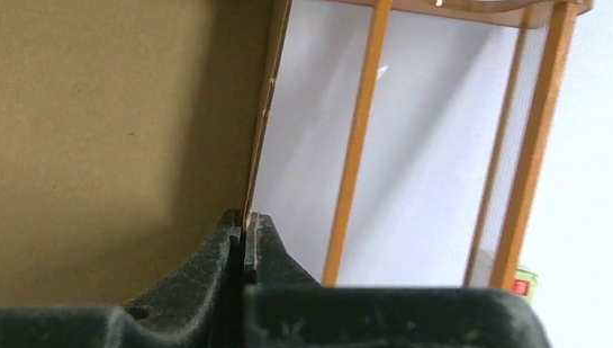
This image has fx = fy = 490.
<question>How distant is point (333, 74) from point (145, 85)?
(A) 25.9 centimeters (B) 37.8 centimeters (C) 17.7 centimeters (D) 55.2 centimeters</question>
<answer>B</answer>
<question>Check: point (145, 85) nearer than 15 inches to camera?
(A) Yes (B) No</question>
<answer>A</answer>
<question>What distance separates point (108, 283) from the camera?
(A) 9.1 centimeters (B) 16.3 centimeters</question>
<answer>B</answer>
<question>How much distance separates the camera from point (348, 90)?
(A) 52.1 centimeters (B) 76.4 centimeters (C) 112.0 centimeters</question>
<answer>A</answer>
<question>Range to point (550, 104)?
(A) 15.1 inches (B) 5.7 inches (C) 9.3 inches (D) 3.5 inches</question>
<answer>A</answer>
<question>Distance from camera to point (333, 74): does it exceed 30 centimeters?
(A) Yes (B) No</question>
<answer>A</answer>
